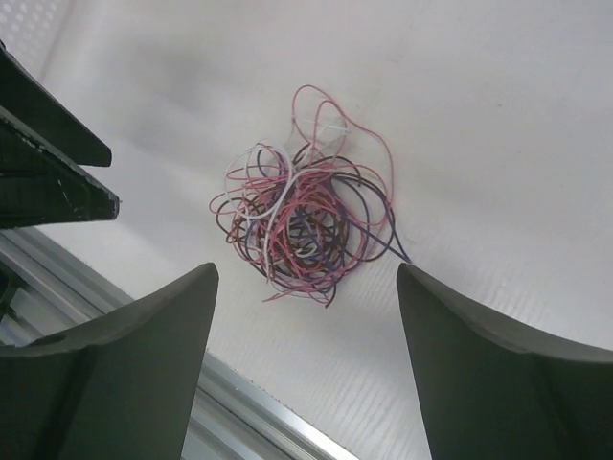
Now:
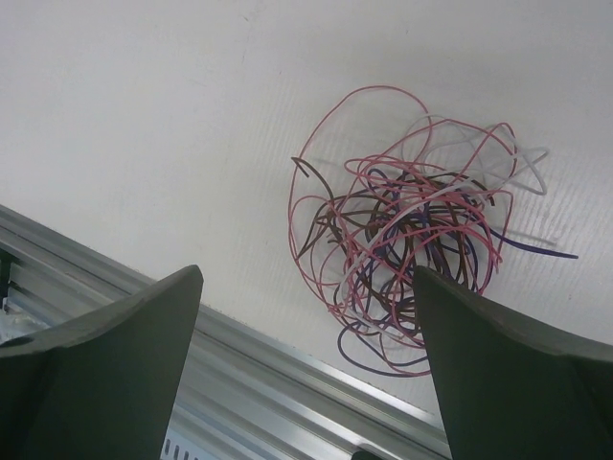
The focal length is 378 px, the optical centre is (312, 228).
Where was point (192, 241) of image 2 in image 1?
[247, 307]
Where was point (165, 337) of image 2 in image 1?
on the gripper
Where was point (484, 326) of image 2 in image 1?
on the gripper
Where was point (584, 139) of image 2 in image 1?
out of view
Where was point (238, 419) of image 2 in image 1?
out of view
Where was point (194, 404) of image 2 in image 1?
out of view
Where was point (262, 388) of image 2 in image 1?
out of view
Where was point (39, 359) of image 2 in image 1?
on the gripper
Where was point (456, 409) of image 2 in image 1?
on the gripper
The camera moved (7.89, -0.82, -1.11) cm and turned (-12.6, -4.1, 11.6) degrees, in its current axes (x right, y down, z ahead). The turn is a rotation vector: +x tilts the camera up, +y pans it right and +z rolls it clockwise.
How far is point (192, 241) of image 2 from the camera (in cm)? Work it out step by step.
Match in image 1: (247, 307)
Lens distortion: small
Without the rotation = (247, 307) rotated by (12.6, 4.1, -11.6) degrees = (284, 231)
Parallax in x = 284 - 192 = 92 px
Pixels from centre = 284 - 312 = -28 px
Depth = (focal length × move right - pixels from centre × move ahead) / parallax = (378 × 7.89 - (-28) × (-1.11)) / 92 = (2982.42 - 31.08) / 92 = 2951.34 / 92 = 32.1 cm
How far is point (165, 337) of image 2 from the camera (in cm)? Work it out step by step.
Match in image 1: it moves with the camera, so can't triangulate
Depth ≈ 11.3 cm
